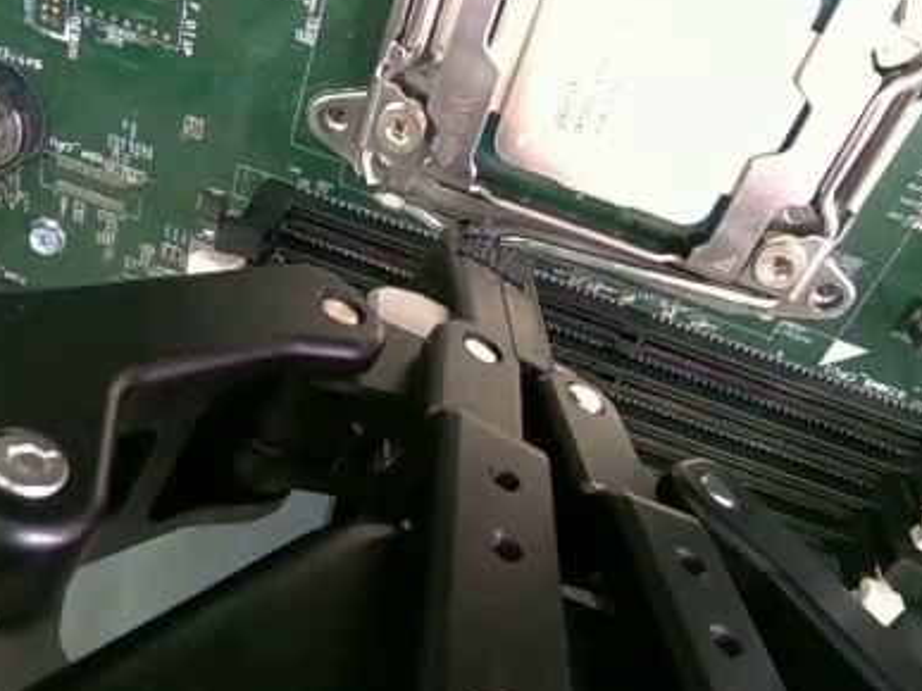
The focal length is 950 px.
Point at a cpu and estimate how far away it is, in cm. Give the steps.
Pixel: (656, 58)
Edges: (534, 18), (791, 125)
Span in the image = √((791 - 534)² + (125 - 18)²) = 278 px
Physical span ≈ 4.4 cm
Distance from the camera = focal length · physical span / span in the image = 950 · 4.4 / 278 = 15.0 cm
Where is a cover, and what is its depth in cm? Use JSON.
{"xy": [882, 84], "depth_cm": 14.3}
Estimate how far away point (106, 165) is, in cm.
18.5
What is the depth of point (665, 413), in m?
0.19
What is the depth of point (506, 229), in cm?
17.2
